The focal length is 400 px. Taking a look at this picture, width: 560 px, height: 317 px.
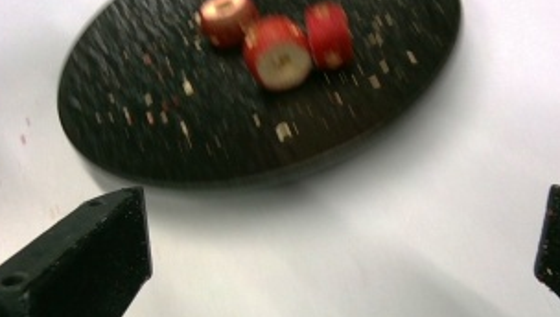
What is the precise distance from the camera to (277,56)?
17.6 centimetres

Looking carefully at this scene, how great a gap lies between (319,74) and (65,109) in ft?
0.407

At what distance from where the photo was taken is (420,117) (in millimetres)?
175

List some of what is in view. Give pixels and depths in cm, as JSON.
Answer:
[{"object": "fruit", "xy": [279, 52], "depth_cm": 17.5}, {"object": "plate", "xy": [155, 117], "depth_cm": 19.5}]

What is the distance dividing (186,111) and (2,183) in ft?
0.344

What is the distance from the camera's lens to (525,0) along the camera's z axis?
7.99 inches

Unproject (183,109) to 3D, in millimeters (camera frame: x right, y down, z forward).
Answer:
(-46, -23, 196)

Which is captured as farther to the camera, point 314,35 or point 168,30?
point 168,30

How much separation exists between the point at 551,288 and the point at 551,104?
0.369 ft

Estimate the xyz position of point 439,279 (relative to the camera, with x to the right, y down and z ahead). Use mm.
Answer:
(55, 41, 133)

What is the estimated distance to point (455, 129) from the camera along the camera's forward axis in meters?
0.167

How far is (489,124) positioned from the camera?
164mm

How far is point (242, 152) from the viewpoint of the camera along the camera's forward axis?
162mm

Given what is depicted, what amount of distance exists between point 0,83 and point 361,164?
0.796 ft

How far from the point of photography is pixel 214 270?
0.155 m

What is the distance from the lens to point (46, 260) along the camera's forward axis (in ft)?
0.211

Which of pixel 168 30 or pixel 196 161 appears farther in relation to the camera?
pixel 168 30

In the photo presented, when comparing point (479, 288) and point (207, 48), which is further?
point (207, 48)
